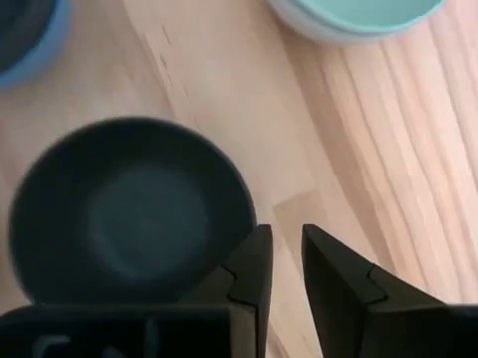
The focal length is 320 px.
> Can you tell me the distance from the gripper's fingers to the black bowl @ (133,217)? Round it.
7 in.
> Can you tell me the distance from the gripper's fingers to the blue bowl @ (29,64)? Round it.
8 in.
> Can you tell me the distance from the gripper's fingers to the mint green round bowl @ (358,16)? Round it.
8 in.
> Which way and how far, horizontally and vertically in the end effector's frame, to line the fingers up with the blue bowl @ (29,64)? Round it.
6 in left, 2 in up.
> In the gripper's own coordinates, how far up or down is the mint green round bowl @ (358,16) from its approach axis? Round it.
3 in up.
